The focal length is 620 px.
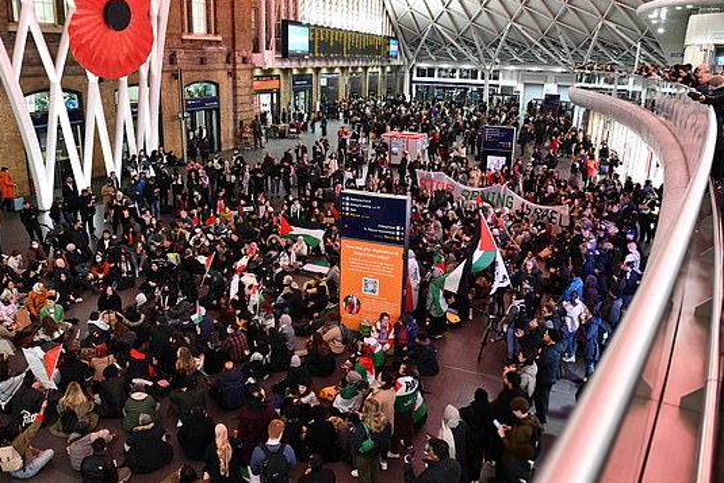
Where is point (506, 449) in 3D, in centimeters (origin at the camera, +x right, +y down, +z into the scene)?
(177, 256, 771)

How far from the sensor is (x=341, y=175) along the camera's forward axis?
23173mm

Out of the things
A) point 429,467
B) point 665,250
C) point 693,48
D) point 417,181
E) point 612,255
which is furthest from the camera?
point 693,48

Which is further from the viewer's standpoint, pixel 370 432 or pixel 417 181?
pixel 417 181

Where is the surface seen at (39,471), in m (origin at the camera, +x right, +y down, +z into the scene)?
(-4.36, 3.11, 8.40)

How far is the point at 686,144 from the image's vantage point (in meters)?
10.8

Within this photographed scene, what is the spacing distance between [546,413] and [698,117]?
4937 mm

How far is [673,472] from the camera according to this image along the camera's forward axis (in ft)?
5.74

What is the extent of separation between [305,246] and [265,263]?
224cm

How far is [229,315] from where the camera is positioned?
39.6 ft

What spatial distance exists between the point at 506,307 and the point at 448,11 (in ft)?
186

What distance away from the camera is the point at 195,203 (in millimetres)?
20247

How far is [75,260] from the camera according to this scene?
1473 cm

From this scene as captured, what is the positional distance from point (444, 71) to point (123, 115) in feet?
182

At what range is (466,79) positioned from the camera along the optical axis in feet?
239

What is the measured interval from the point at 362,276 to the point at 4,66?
546 inches

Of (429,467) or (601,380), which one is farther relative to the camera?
(429,467)

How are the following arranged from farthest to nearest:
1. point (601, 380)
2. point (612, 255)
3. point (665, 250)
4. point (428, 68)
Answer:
point (428, 68)
point (612, 255)
point (665, 250)
point (601, 380)

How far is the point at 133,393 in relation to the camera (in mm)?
8935

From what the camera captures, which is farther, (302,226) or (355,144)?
(355,144)

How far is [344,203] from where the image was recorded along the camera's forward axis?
13.1 m

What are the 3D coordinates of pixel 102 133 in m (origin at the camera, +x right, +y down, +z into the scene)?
(-9.84, -4.10, 23.42)

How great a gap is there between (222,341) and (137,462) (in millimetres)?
3009
